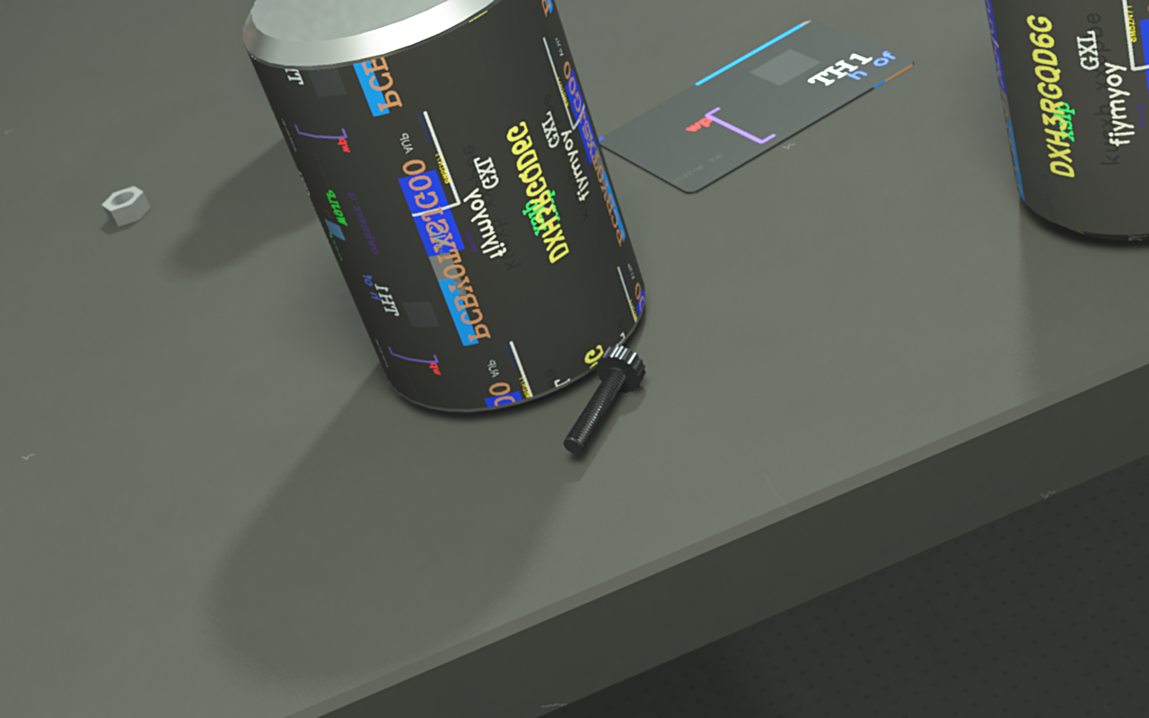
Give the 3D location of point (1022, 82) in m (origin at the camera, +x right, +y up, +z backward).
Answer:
(0.108, 0.067, -0.447)

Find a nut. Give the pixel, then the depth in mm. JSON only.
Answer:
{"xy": [126, 206], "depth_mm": 623}

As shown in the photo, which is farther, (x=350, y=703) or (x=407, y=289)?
(x=407, y=289)

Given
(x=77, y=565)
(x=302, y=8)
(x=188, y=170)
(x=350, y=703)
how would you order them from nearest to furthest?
(x=350, y=703), (x=302, y=8), (x=77, y=565), (x=188, y=170)

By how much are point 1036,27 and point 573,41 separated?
0.240m

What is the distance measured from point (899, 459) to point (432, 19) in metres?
0.145

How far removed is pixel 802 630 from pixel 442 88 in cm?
135.8

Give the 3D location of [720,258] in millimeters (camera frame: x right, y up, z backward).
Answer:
(40, 27, -507)

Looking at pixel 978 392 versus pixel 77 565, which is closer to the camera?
pixel 978 392

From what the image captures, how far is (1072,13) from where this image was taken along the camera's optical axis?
0.422 m

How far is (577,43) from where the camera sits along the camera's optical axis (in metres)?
0.641

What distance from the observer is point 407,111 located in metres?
0.424

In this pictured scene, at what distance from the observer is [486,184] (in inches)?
17.23

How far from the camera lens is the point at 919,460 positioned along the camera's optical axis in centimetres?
42.1

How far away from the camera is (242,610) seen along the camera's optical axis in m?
0.443

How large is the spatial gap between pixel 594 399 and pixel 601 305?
0.090 ft

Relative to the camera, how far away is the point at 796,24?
60.6 cm

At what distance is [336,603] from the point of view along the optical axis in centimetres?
43.6

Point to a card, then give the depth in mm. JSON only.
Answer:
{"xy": [753, 105], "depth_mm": 569}
